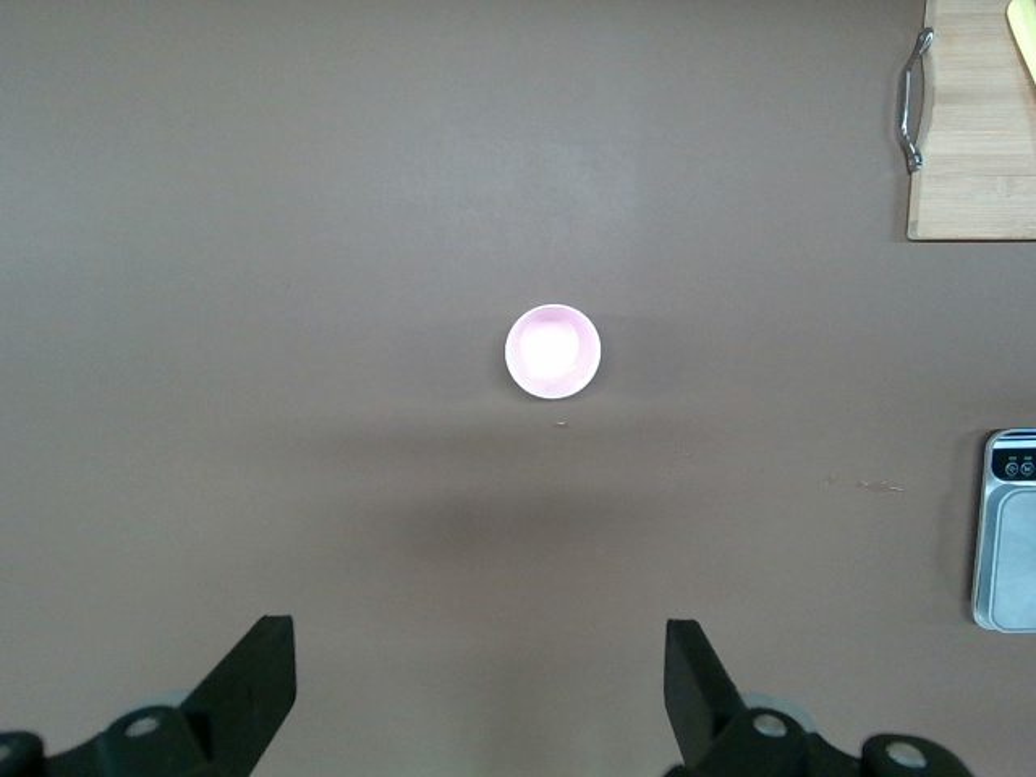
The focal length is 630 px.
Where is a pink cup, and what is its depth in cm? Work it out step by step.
Pixel: (554, 350)
Endpoints: (504, 352), (601, 352)
Span in pixels = 601 - 504 = 97 px
True span ≈ 8.6 cm
Distance = focal length · true span / span in pixels = 630 · 8.6 / 97 = 55.9 cm
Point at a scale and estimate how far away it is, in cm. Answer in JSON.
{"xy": [1010, 533], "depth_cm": 58.3}
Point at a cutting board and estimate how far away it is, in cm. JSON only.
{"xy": [972, 144], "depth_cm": 54.9}
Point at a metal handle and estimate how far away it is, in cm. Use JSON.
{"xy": [905, 101], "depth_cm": 54.8}
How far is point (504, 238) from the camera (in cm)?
56.9
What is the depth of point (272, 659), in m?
0.139
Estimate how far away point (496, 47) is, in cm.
54.2
